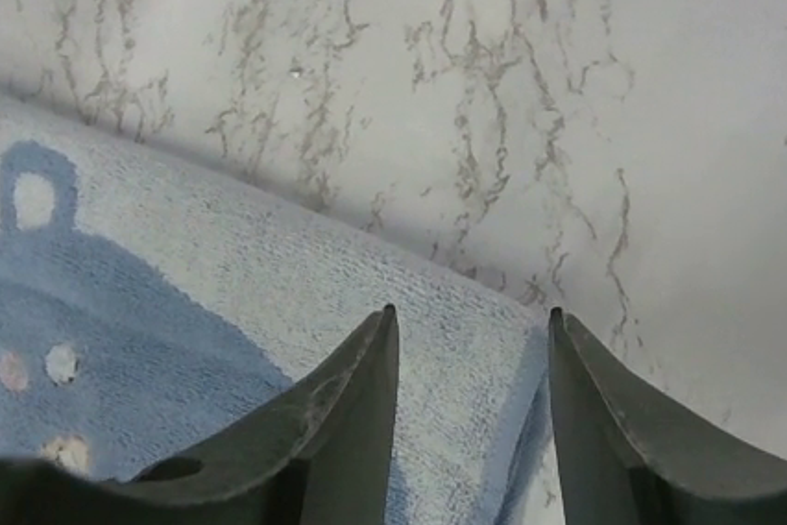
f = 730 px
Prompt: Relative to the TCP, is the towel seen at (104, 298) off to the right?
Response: No.

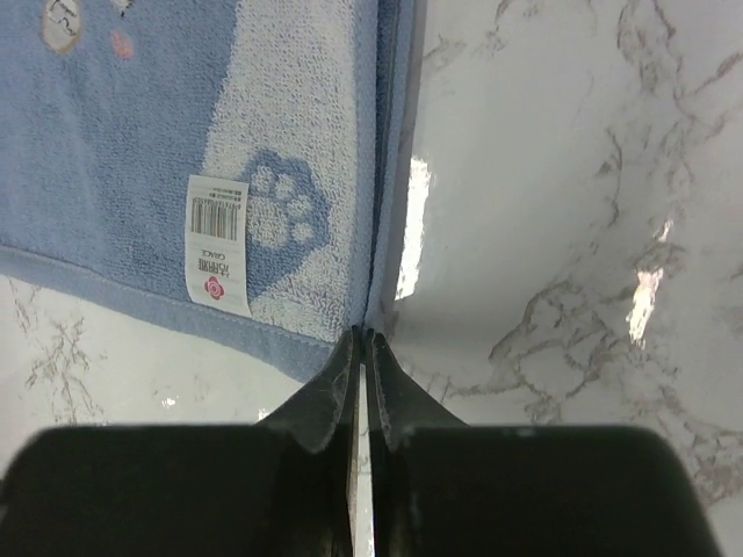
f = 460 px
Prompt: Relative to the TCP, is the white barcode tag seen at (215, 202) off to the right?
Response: No.

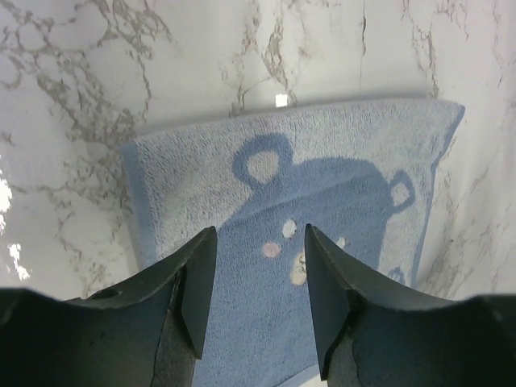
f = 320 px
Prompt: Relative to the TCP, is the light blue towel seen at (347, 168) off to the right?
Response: Yes.

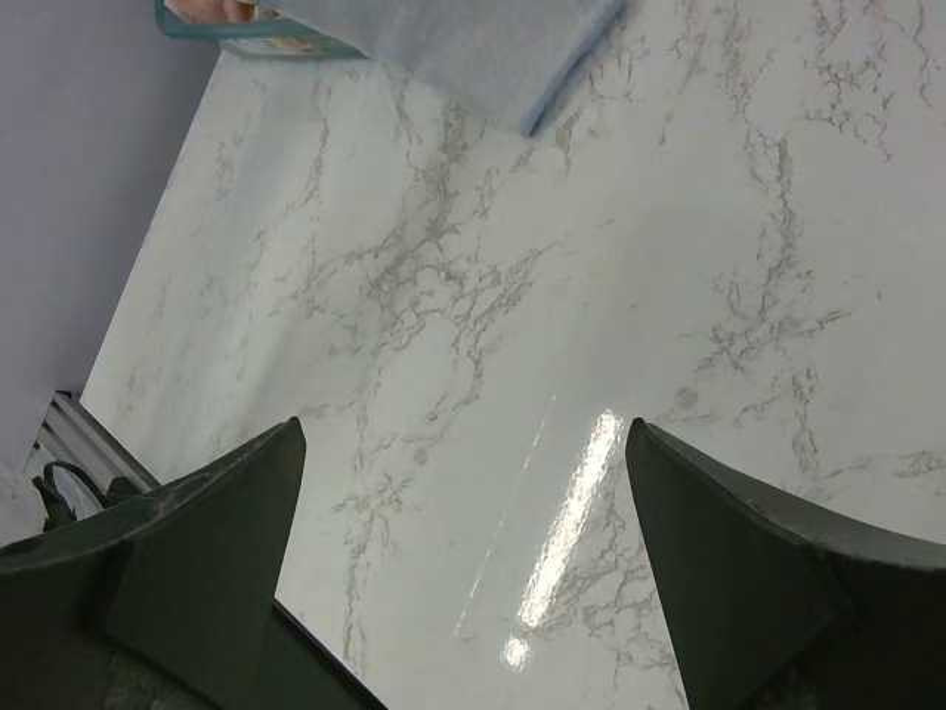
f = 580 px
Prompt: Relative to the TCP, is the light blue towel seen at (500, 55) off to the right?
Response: Yes.

